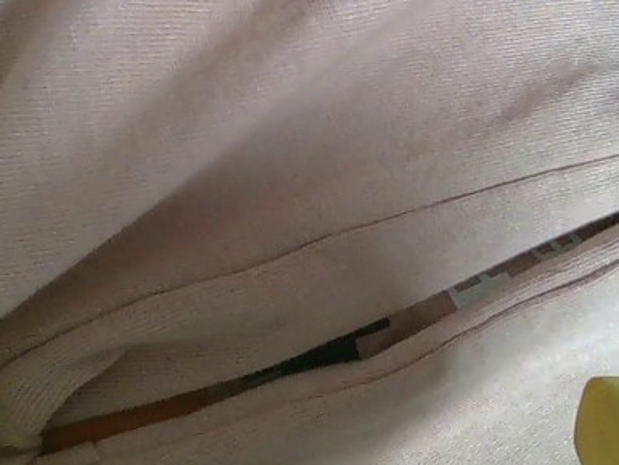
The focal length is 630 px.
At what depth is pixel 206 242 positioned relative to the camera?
0.352ft

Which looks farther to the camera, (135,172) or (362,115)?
(362,115)

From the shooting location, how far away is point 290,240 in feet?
0.369

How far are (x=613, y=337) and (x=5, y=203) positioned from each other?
0.399 ft

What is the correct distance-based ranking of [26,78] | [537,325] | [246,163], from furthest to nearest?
[537,325], [246,163], [26,78]

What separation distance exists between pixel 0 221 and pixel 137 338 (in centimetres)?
3.0

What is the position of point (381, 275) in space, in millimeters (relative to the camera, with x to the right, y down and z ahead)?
(13, 8, 117)

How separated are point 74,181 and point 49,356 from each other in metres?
0.029

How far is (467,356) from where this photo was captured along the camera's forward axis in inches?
4.82

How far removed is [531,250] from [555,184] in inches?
0.55

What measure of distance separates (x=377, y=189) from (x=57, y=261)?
0.190ft

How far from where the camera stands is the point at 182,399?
0.110 m

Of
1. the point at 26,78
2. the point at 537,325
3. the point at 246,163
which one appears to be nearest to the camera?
the point at 26,78

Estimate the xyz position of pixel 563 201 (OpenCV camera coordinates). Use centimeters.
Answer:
(5.0, -0.6, 12.7)

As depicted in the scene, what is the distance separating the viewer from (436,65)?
0.386ft

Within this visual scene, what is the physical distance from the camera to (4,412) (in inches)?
3.79

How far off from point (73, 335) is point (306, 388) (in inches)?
1.66

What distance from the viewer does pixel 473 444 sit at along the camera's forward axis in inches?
5.12

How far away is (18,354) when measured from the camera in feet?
0.320

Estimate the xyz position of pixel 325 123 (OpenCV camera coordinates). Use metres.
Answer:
(0.003, -0.020, 0.112)

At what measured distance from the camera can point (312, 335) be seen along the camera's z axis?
0.114m

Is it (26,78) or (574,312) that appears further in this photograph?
(574,312)
